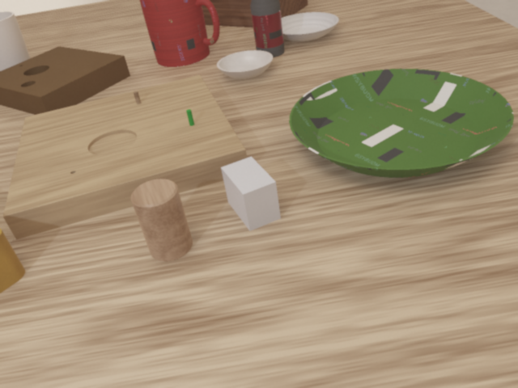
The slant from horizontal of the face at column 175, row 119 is 0°.
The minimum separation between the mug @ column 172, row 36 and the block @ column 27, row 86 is 4.9 cm.
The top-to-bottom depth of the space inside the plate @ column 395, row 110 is 2.5 cm.
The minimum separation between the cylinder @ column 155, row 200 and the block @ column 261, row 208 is 4.5 cm.
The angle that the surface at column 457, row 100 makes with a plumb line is 47°.
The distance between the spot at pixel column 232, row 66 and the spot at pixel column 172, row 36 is 10.3 cm.
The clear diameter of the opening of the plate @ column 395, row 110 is 20.4 cm.
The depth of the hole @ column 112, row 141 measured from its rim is 0.4 cm.
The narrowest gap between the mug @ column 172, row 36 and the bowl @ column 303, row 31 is 8.4 cm.
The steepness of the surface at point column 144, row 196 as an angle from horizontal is 0°.
